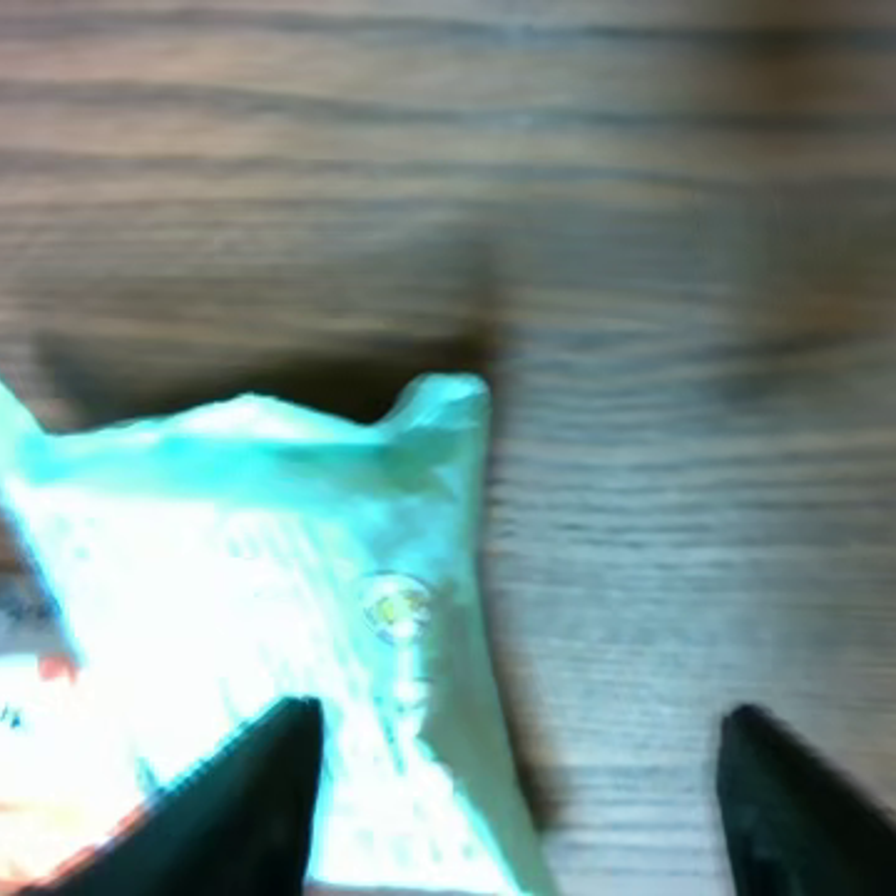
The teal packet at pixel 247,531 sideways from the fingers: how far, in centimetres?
Left: 3.8 centimetres.
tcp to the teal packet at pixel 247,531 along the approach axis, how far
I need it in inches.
About 0.9 inches.
